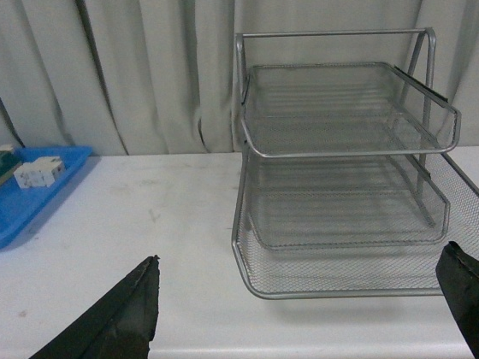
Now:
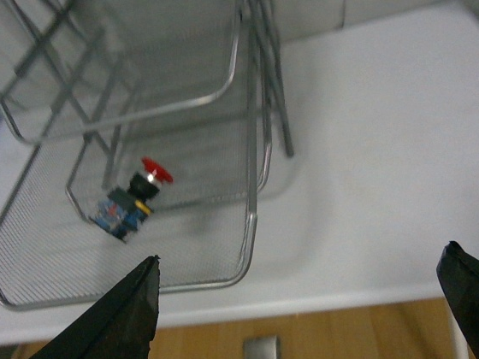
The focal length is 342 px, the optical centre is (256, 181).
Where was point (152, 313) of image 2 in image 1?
on the gripper
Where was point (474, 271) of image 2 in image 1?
on the gripper
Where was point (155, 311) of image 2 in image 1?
on the gripper
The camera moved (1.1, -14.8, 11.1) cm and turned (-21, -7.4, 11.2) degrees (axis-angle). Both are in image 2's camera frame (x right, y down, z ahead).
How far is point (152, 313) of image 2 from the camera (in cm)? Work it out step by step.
In image 1: it moves with the camera, so can't triangulate
Depth by eye ≈ 9.2 cm
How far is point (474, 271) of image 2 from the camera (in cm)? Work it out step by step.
In image 1: it moves with the camera, so can't triangulate
Depth by eye ≈ 8.4 cm
